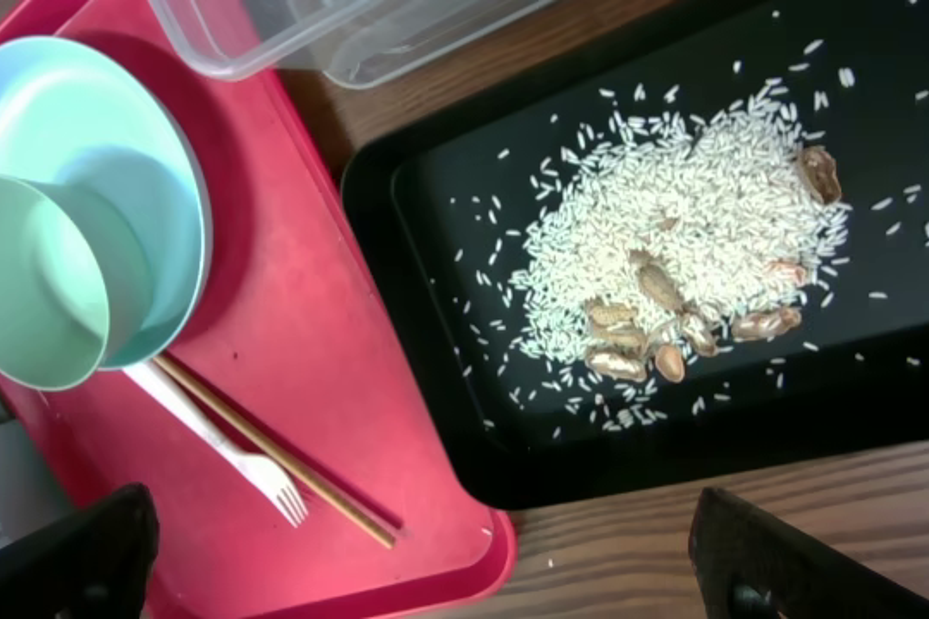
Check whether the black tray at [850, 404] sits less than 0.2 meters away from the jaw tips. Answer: Nope.
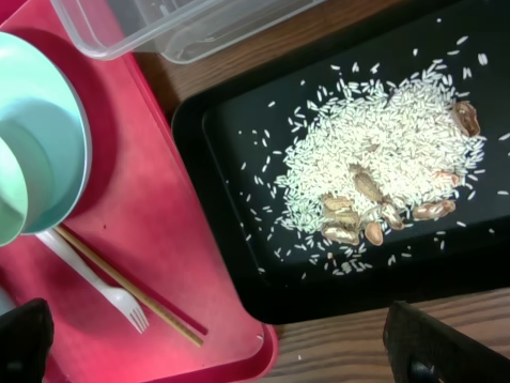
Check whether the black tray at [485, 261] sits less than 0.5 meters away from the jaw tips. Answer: Yep.
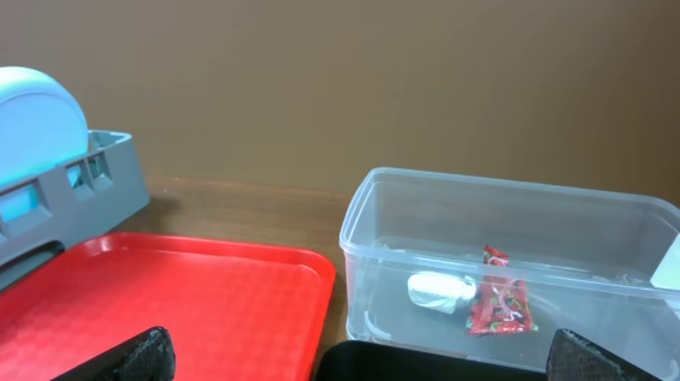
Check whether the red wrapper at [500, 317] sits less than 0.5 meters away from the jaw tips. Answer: Yep.
